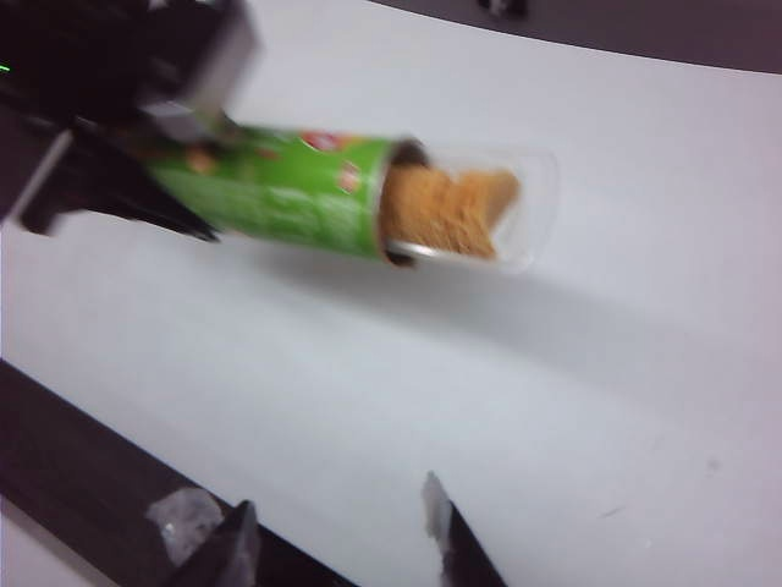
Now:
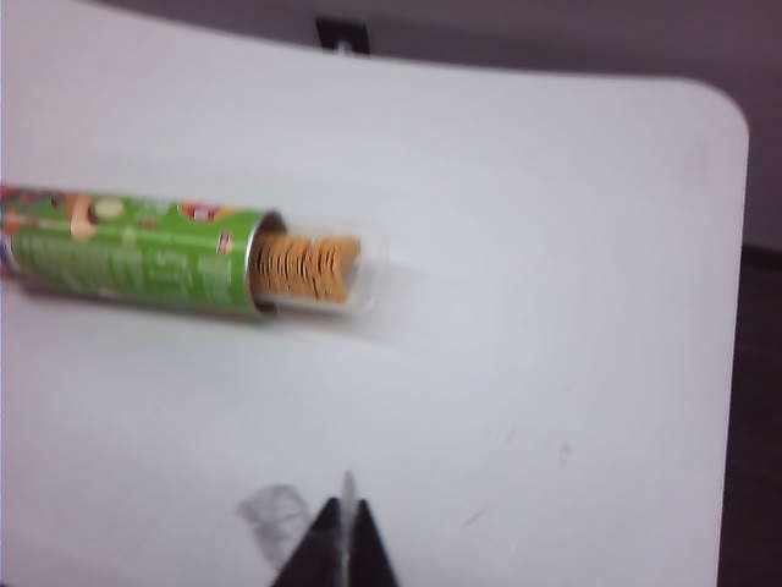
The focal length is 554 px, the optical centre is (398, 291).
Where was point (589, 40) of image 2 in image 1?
out of view
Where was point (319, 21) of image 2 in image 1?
out of view
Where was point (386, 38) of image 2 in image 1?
out of view
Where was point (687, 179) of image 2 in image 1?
out of view
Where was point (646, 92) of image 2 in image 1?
out of view
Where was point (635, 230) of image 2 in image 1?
out of view
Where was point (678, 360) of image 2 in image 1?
out of view
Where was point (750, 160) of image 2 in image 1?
out of view
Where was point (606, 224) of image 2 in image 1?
out of view
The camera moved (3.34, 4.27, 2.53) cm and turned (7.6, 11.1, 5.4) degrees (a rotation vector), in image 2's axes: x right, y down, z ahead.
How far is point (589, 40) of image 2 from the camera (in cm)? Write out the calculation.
Match in image 1: out of view, so can't triangulate
Depth ≈ 80.1 cm
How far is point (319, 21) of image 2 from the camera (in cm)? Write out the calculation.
Match in image 1: out of view, so can't triangulate
Depth ≈ 92.1 cm
